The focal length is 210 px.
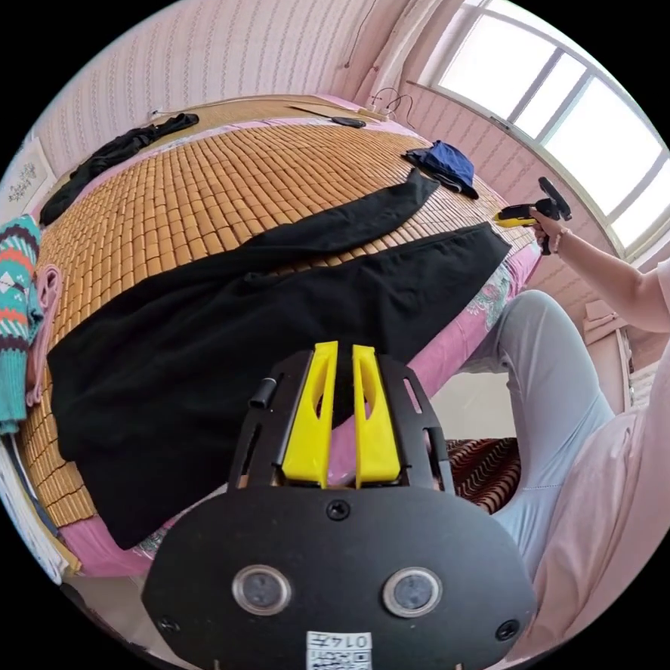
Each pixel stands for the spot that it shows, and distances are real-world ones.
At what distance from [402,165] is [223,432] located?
932 mm

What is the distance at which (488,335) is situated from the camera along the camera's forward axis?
47.5 cm

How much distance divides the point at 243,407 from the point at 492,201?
127.9 centimetres

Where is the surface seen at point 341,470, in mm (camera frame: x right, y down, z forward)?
(6, 176, 244)

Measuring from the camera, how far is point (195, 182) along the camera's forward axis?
1.233ft

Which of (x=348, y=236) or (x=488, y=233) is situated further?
(x=488, y=233)

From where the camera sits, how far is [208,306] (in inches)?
9.71

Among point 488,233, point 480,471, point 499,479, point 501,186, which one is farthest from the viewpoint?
point 501,186

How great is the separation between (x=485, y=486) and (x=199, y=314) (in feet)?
1.893

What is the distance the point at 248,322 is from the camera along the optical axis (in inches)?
9.80

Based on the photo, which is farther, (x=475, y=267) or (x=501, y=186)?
(x=501, y=186)

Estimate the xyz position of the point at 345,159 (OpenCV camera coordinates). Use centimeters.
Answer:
(2.6, -56.0, 54.3)

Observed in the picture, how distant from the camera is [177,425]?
0.192 meters

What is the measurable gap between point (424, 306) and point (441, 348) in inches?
2.96

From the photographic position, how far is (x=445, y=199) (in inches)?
22.29

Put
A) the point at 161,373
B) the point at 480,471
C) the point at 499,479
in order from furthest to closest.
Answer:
the point at 480,471
the point at 499,479
the point at 161,373

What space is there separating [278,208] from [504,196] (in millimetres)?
1903

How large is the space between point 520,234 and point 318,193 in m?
0.925

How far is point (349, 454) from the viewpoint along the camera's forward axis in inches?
9.65

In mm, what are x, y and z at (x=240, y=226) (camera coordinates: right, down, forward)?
(-172, -197, 337)

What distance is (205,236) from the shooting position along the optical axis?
31.3cm

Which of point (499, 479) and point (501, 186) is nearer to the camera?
point (499, 479)

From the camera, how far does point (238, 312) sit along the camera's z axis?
0.830ft
